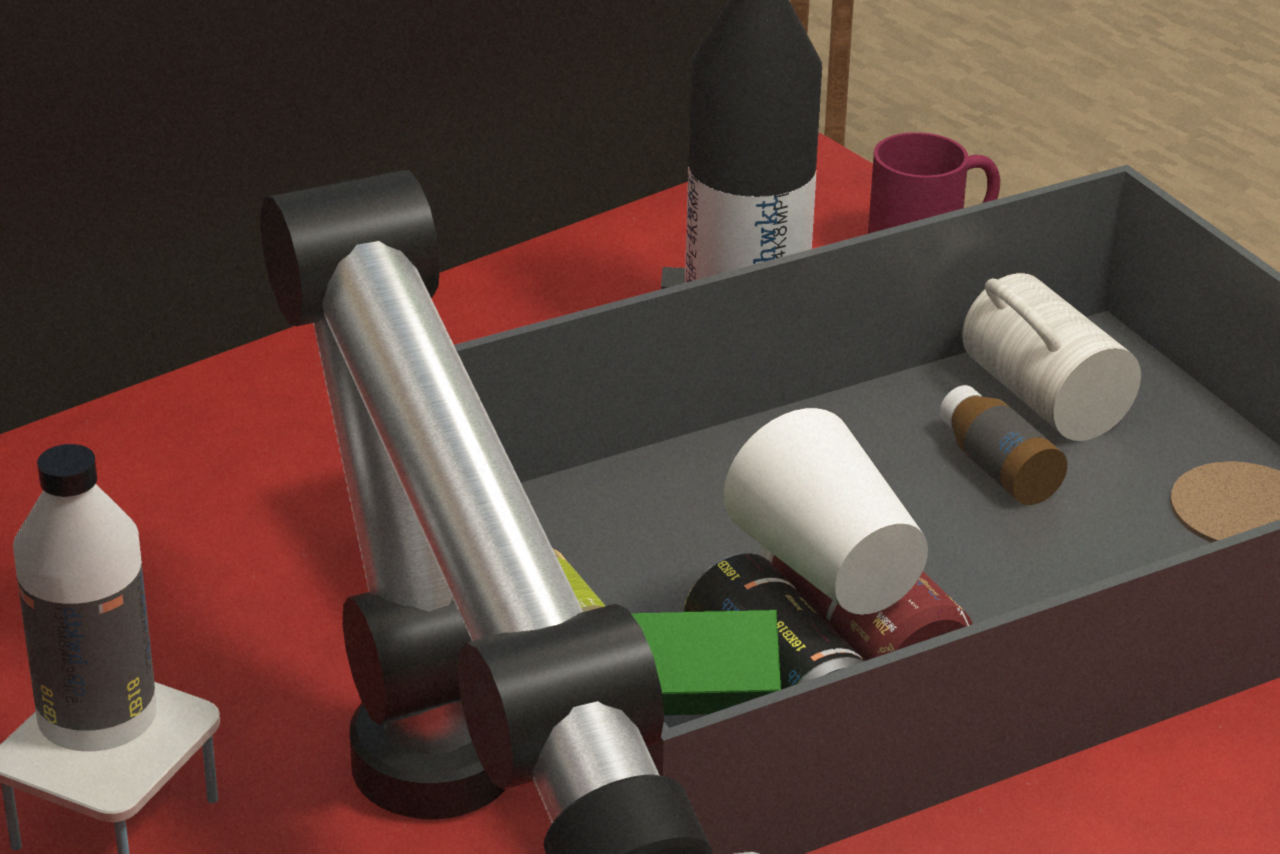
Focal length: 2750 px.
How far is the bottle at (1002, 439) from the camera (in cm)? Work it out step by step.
Actual size: about 4.2 cm
Edge pixels: (980, 466), (1022, 418)
Apparent size = sqrt((1022 - 980)^2 + (466 - 418)^2) = 64 px
Depth = focal length * actual size / apparent size = 2750 * 4.2 / 64 = 180.5 cm
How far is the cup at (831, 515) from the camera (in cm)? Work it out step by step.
Actual size: about 12.8 cm
Edge pixels: (752, 436), (907, 591)
Apparent size = sqrt((907 - 752)^2 + (591 - 436)^2) = 219 px
Depth = focal length * actual size / apparent size = 2750 * 12.8 / 219 = 160.7 cm
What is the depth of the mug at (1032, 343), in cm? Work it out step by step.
Actual size: about 13.1 cm
Edge pixels: (976, 299), (1124, 415)
Apparent size = sqrt((1124 - 976)^2 + (415 - 299)^2) = 188 px
Depth = focal length * actual size / apparent size = 2750 * 13.1 / 188 = 191.6 cm
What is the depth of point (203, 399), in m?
1.917
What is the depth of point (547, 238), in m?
2.109
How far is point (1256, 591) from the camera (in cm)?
162.6
